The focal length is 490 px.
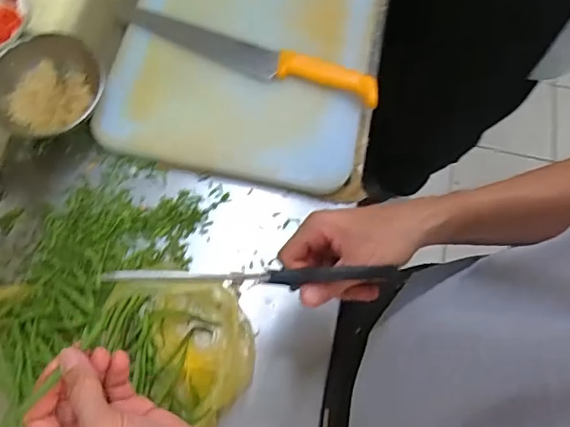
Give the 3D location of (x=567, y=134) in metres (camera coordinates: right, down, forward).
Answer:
(0.996, -0.292, 1.934)

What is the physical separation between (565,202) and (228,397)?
0.354 meters

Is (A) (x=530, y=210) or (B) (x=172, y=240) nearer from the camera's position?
(A) (x=530, y=210)

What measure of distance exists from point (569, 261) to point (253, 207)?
38.6 centimetres

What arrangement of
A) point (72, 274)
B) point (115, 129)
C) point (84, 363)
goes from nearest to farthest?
point (84, 363)
point (72, 274)
point (115, 129)

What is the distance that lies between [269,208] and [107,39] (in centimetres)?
35.9

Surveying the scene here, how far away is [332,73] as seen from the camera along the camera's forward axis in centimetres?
65.8

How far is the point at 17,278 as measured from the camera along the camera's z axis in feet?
1.864

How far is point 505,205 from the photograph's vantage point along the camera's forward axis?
1.451 feet

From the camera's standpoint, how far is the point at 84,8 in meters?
0.645

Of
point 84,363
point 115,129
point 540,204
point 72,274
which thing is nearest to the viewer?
point 84,363

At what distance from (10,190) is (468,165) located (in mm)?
1399

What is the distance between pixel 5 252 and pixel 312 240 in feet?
1.323

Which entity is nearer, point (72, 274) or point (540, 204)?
point (540, 204)

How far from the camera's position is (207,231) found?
611 millimetres

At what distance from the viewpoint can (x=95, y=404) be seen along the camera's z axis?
0.979 feet

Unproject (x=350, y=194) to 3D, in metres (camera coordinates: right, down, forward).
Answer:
(0.078, -0.025, 0.643)

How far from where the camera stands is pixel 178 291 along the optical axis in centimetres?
57.4

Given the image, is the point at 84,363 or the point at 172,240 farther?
the point at 172,240

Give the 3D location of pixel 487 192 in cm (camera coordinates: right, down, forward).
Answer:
(16.8, -1.9, 44.8)

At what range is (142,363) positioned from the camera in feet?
1.734

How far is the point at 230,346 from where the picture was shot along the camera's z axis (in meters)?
0.529

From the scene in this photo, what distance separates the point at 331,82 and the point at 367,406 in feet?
1.341
